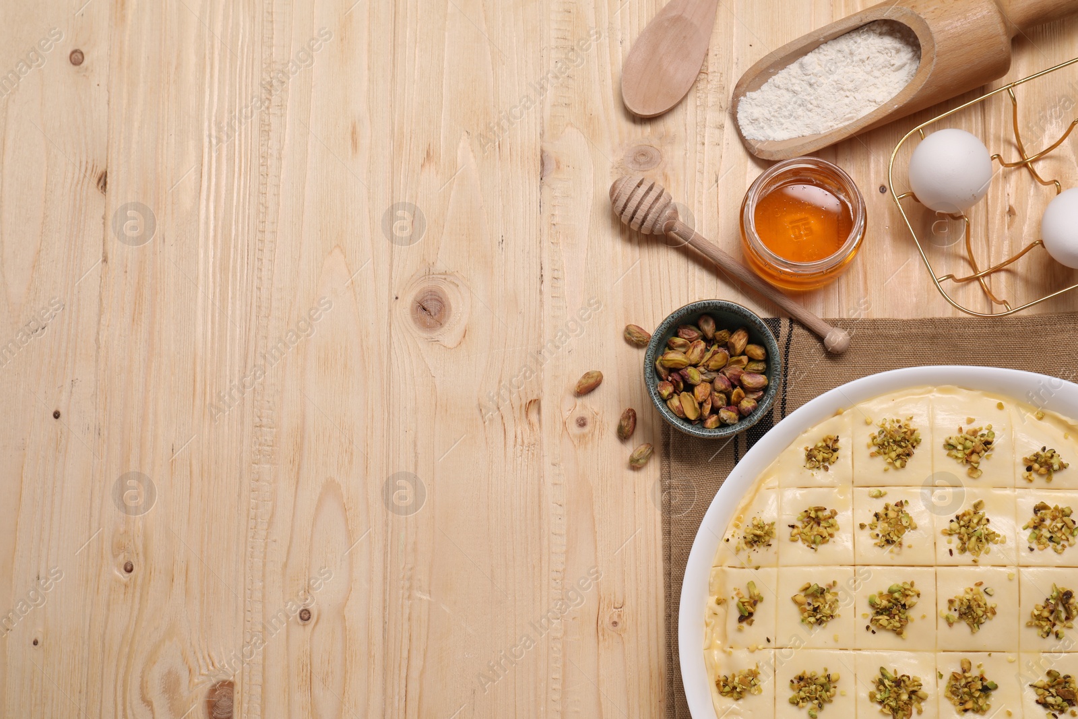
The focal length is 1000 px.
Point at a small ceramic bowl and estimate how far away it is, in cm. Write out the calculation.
Location: (722, 323)
Endpoints: (688, 433), (734, 303)
Span in pixels = sqrt((734 - 688)^2 + (433 - 303)^2) = 138 px
True span: about 7.4 cm
Depth = focal length * true span / span in pixels = 1000 * 7.4 / 138 = 53.6 cm
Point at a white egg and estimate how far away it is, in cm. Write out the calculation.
Location: (950, 170)
Endpoints: (932, 209), (967, 133)
Span in pixels = sqrt((967 - 932)^2 + (209 - 133)^2) = 84 px
True span: about 4.4 cm
Depth = focal length * true span / span in pixels = 1000 * 4.4 / 84 = 52.4 cm
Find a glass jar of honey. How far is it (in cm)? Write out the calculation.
Location: (802, 223)
Endpoints: (777, 286), (827, 162)
Span in pixels = sqrt((827 - 777)^2 + (286 - 162)^2) = 134 px
True span: about 7.4 cm
Depth = focal length * true span / span in pixels = 1000 * 7.4 / 134 = 55.2 cm
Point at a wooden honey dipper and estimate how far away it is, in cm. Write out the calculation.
Location: (664, 219)
Endpoints: (612, 184), (847, 348)
Span in pixels = sqrt((847 - 612)^2 + (348 - 184)^2) = 287 px
True span: about 15.9 cm
Depth = focal length * true span / span in pixels = 1000 * 15.9 / 287 = 55.4 cm
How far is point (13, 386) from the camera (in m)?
0.590
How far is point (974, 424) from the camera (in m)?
0.525
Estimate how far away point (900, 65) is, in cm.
55.5
